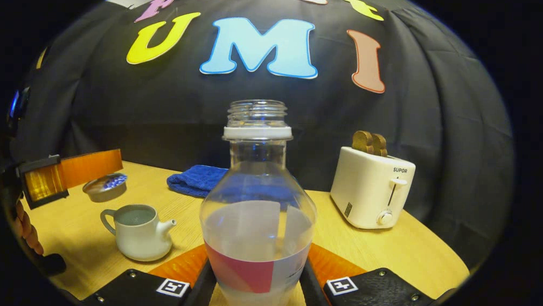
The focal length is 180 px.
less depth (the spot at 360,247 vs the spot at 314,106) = The spot at 360,247.
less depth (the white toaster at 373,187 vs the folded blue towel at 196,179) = The white toaster.
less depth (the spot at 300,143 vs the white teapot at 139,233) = The white teapot at 139,233.
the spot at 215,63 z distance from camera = 42.2 centimetres.
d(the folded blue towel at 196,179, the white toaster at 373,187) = 37.6 centimetres.
